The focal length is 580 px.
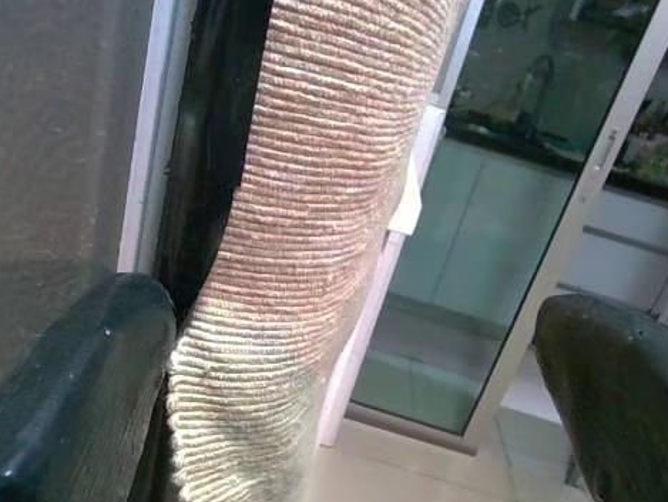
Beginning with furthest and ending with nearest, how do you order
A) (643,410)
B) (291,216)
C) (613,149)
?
(613,149) → (291,216) → (643,410)

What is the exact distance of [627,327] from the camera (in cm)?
8.1

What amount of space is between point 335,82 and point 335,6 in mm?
11

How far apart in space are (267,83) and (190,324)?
0.045m

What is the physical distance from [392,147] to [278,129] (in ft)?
0.074

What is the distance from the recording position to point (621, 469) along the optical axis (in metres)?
0.077

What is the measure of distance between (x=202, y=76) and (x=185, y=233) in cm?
2.7

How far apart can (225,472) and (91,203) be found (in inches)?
2.27

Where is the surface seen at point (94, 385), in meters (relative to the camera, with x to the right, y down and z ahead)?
(-0.028, 0.016, 0.067)

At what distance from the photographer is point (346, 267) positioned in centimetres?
11.0

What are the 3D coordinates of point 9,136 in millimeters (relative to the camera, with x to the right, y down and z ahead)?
(-53, -19, 91)

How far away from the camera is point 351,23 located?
0.274 feet

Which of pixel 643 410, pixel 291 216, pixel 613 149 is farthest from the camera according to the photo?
pixel 613 149

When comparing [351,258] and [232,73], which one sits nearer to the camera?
[232,73]

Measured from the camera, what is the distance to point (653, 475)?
70mm

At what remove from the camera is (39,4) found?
0.082 metres

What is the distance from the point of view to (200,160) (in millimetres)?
91

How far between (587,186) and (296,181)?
4.006 feet

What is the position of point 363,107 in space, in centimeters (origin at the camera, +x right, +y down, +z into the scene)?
(0.5, -2.3, 9.2)

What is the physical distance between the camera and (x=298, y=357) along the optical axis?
0.372ft

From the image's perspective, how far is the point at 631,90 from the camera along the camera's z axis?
3.665ft

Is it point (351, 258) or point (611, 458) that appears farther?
point (351, 258)
